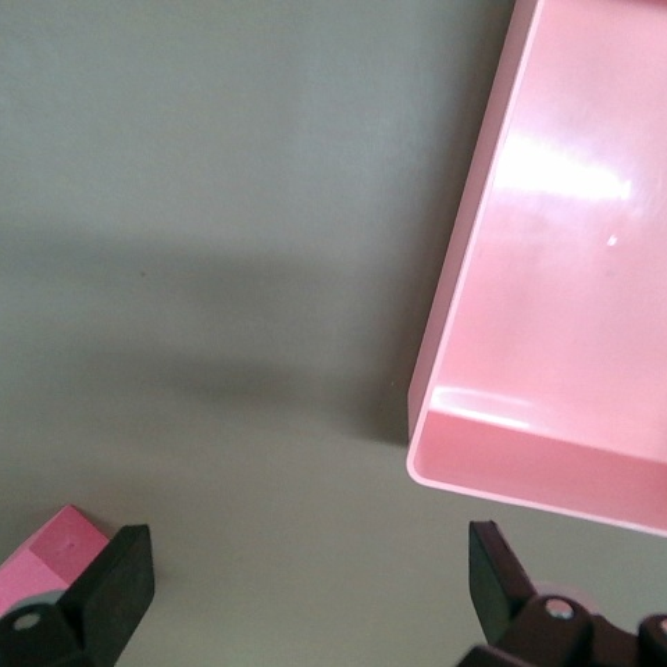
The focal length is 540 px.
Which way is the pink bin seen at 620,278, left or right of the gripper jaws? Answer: Right.
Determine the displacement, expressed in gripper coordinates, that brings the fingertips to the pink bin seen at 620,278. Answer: 0.207 meters to the right; 0.075 meters up; 0.224 meters forward.
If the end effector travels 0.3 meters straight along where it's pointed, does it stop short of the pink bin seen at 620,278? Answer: No.
